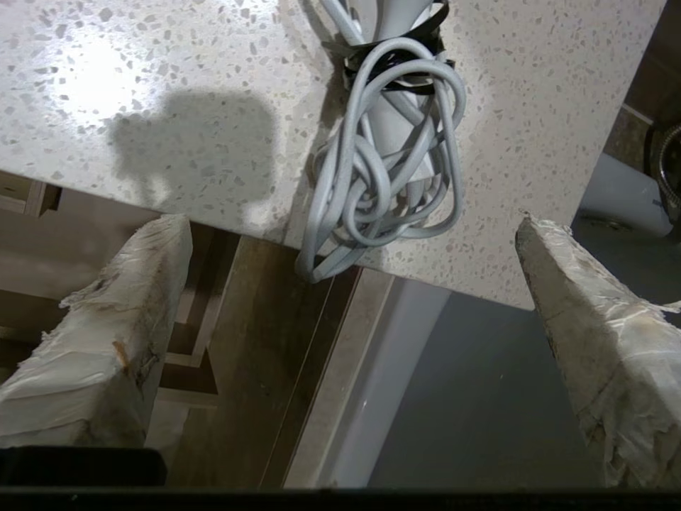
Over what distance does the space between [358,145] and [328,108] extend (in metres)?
0.041

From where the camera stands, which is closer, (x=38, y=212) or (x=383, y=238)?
(x=383, y=238)

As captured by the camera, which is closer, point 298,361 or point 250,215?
point 250,215

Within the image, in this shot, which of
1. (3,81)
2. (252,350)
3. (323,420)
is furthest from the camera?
(252,350)

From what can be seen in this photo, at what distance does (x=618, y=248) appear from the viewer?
71.7 centimetres

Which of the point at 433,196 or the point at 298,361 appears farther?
the point at 298,361

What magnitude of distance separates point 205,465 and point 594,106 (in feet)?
2.809

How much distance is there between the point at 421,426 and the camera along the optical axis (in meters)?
0.593

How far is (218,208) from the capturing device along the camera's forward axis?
214 mm

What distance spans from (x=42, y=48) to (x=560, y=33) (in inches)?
10.26

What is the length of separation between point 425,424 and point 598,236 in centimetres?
37.3

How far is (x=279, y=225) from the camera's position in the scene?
8.98 inches

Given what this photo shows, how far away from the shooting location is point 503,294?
28.5 centimetres

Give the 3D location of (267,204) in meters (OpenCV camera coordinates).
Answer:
(-0.036, -0.025, 0.222)

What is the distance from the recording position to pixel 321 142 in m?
0.226

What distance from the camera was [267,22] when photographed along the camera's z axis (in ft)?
0.662

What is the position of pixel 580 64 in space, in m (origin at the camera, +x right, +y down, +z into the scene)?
(0.140, -0.112, 0.273)

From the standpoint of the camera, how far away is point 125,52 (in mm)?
183

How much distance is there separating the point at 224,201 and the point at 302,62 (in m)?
0.075

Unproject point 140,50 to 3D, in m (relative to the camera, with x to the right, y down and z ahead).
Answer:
(-0.083, -0.085, 0.185)

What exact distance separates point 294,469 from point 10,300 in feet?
1.499

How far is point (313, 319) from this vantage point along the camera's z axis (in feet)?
1.916

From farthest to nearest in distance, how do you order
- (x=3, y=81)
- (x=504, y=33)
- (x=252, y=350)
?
1. (x=252, y=350)
2. (x=504, y=33)
3. (x=3, y=81)
